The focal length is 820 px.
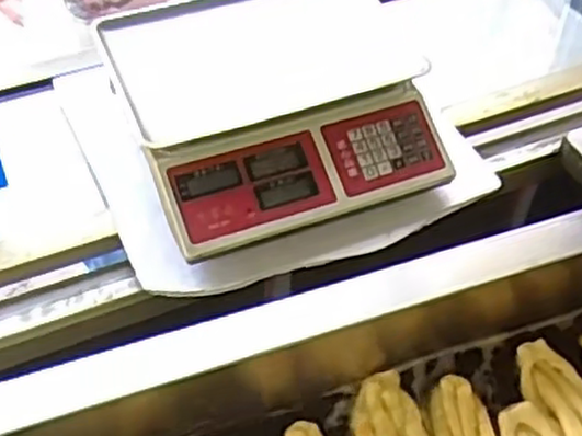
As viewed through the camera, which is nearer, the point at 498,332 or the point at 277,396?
the point at 277,396

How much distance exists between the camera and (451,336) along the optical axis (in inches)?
37.54

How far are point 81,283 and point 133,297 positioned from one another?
6.0 centimetres

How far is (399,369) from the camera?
891mm

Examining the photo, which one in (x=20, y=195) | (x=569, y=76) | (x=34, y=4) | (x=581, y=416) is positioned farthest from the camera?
(x=34, y=4)

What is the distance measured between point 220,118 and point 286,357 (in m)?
0.28

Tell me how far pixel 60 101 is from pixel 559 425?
0.69 meters

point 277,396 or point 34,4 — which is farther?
point 34,4

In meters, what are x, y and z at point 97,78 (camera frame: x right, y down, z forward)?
(-0.247, -0.178, 1.035)

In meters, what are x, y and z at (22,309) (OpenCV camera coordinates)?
(-0.291, 0.099, 0.885)

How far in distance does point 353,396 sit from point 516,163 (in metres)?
0.39

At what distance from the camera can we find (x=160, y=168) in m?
0.86

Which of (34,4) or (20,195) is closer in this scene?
(20,195)

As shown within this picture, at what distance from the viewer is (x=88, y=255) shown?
0.90m

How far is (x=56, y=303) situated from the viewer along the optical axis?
887 millimetres

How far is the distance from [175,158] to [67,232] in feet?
0.55

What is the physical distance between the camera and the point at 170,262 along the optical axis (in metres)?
0.87

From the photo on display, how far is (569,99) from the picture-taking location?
42.94 inches

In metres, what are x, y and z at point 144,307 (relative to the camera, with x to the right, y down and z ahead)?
(-0.163, 0.099, 0.908)

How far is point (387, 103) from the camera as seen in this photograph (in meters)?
0.94

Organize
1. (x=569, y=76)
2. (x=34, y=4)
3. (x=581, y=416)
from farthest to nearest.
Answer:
(x=34, y=4)
(x=569, y=76)
(x=581, y=416)

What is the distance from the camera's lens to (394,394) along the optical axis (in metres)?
0.86

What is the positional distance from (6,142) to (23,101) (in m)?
0.07
